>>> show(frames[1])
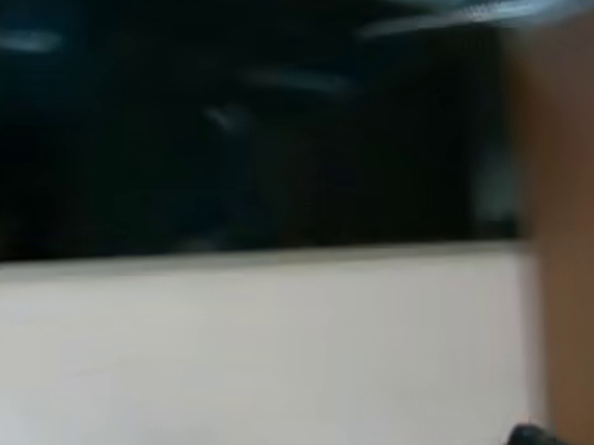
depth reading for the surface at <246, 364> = 28.8 inches
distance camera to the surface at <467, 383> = 38.7 inches
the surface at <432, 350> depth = 36.9 inches
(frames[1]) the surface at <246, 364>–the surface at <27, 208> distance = 13.4 inches
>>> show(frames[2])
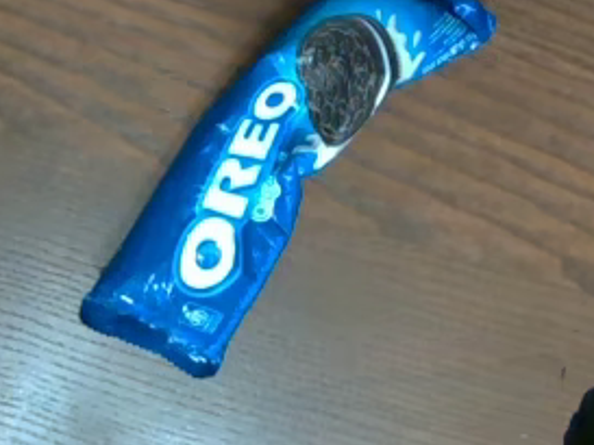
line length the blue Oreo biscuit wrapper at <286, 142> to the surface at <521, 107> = 4.2 inches
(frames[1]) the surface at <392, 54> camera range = 35.6 inches
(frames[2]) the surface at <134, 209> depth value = 11.4 inches
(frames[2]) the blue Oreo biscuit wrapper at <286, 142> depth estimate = 10.4 inches
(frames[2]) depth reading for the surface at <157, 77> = 11.2 inches
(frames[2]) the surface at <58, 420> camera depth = 11.7 inches
